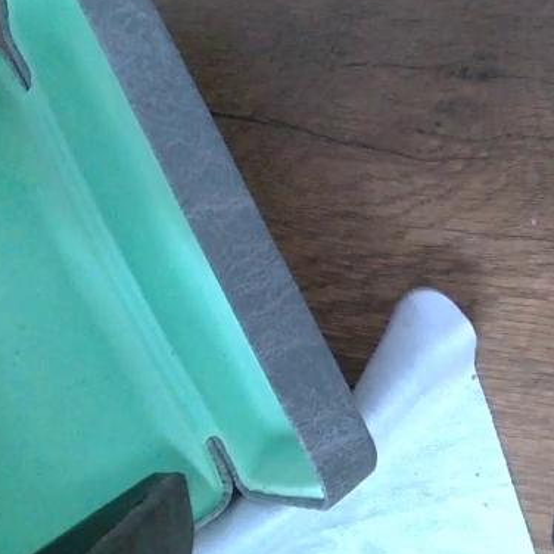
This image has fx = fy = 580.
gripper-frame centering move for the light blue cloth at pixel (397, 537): right: 0.3 inches, then down: 2.8 inches
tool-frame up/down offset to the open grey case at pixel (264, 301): up: 0.8 inches
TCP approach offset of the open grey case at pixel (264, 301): 1.5 inches
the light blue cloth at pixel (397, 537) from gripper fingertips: 3.6 inches
